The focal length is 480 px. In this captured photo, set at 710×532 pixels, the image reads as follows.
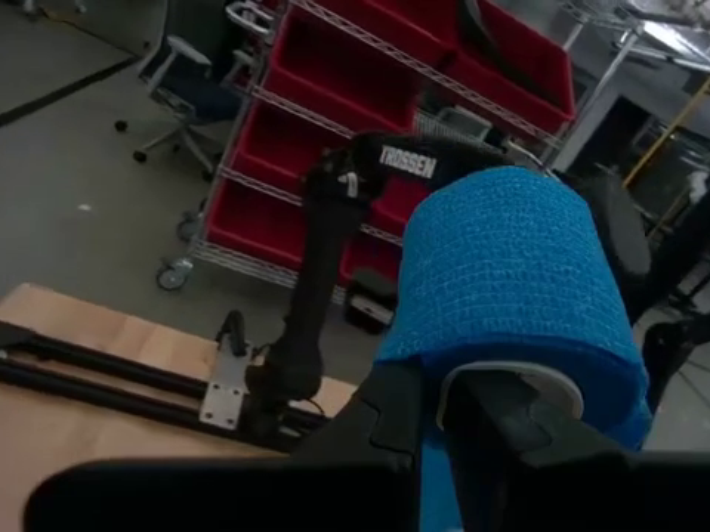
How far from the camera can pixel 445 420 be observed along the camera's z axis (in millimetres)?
92

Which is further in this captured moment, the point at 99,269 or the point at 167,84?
the point at 167,84

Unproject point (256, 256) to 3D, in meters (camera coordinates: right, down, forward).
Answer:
(-0.408, -0.040, 2.041)

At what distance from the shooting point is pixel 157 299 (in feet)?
6.411

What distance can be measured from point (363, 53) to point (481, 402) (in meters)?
1.902

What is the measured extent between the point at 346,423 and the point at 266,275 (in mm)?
2038

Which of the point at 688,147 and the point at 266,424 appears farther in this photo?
the point at 688,147

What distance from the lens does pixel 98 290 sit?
1864 millimetres

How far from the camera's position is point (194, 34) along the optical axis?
9.199 ft

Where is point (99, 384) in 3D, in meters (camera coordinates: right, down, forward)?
(-0.338, 0.158, 0.655)

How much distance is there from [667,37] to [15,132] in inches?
208.83

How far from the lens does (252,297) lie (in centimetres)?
221.1

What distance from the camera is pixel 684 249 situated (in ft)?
1.827

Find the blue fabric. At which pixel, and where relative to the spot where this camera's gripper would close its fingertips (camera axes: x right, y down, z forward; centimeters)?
[512,281], offset (1.3, -1.7, -1.7)

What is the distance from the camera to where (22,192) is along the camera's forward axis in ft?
6.966

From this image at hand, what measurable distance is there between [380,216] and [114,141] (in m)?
1.759

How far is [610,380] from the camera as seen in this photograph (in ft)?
0.288

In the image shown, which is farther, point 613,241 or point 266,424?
point 266,424
